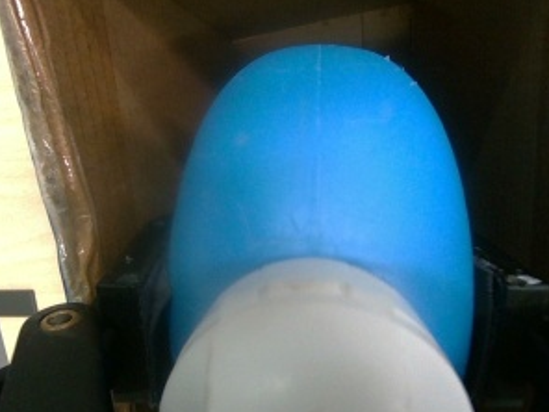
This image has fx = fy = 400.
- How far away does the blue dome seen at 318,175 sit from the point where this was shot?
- The camera is 6.9 cm from the blue dome seen at 318,175.
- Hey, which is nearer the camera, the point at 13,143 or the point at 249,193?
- the point at 249,193
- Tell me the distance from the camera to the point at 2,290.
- Depth: 28.6 cm.
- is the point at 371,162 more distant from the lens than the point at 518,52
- no
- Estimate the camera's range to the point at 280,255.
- The camera is 6.8 cm from the point at 280,255.
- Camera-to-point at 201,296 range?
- Estimated at 7.2 cm.
